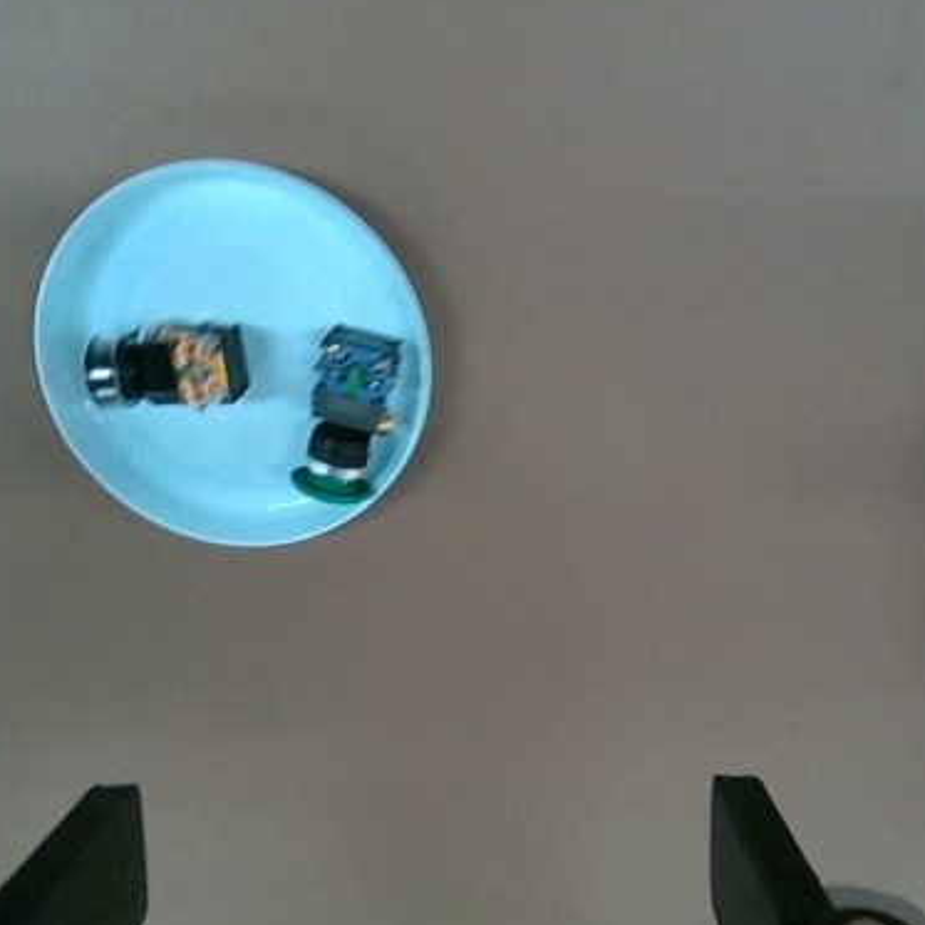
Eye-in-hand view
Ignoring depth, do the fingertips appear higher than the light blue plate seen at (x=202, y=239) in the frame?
no
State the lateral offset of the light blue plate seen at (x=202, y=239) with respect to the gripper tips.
left: 125 mm
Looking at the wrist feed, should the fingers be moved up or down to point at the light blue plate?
up
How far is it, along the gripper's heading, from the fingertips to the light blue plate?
290 mm
